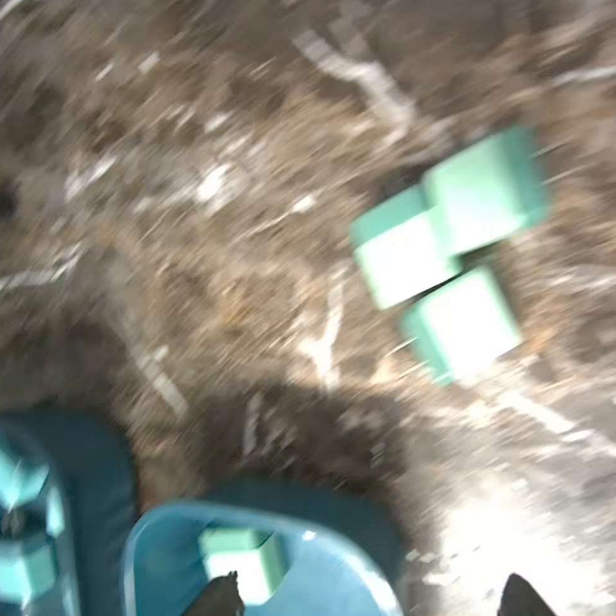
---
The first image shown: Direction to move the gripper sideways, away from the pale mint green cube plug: left.
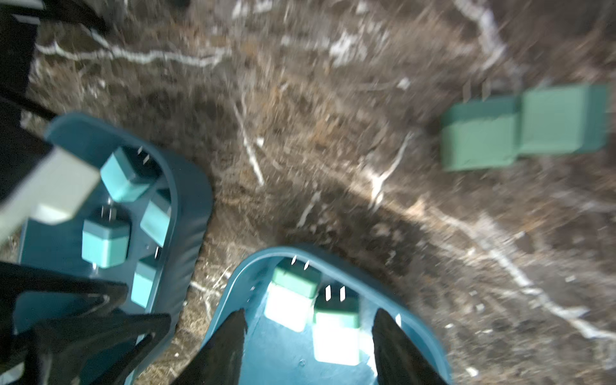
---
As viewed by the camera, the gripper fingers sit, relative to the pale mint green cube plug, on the right.
